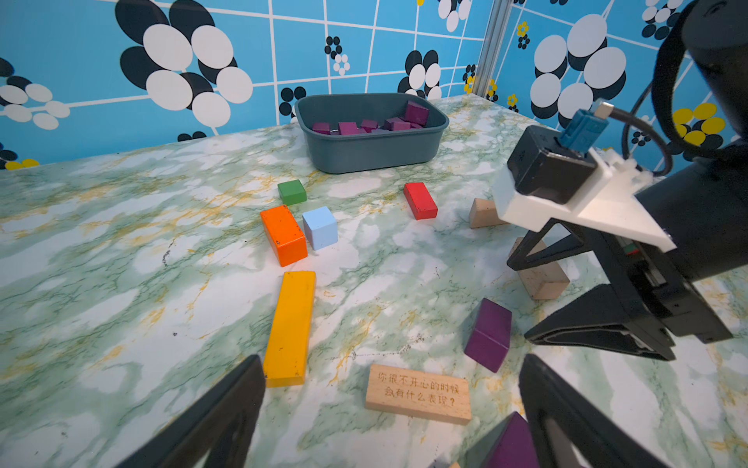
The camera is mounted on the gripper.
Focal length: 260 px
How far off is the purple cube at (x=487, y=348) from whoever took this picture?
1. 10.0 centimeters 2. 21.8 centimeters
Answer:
2.
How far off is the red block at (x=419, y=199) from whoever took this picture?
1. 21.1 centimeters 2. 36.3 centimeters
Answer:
2.
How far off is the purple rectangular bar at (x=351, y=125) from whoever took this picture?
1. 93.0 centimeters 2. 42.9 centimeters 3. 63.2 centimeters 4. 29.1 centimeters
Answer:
2.
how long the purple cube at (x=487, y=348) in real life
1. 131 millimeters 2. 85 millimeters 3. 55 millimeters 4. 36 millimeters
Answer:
3.
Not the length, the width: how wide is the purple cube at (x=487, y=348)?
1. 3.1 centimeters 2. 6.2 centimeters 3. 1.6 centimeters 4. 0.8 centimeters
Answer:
1.
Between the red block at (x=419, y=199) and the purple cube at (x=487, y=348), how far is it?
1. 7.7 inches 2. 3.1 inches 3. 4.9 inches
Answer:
1.
